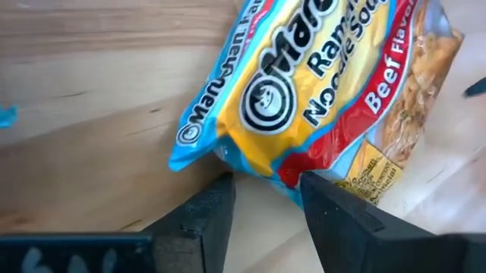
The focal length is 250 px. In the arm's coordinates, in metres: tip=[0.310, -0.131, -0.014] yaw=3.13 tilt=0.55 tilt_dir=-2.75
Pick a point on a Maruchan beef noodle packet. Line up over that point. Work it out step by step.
Maruchan beef noodle packet: pixel (313, 102)
Where the gripper would land: (267, 181)
Gap right in the image ~ 0.007 m
Gap up in the image ~ 0.035 m
Image right, in the arm's axes = (cos(yaw), sin(yaw)) = (cos(3.13), sin(3.13)) = (-1.000, 0.012)
Image up, in the arm's axes = (-sin(yaw), cos(yaw)) = (-0.012, -1.000)
Move = gap right * image right + gap up * image up = 0.007 * (-1.000, 0.012) + 0.035 * (-0.012, -1.000) = (-0.007, -0.035) m
Goal = tip + move = (0.310, -0.131) + (-0.007, -0.035) = (0.303, -0.166) m
Length of the move = sqrt((-0.007)**2 + (-0.035)**2) = 0.036 m
Lined up before moving (within 0.02 m)? 0.036 >= 0.02, so no
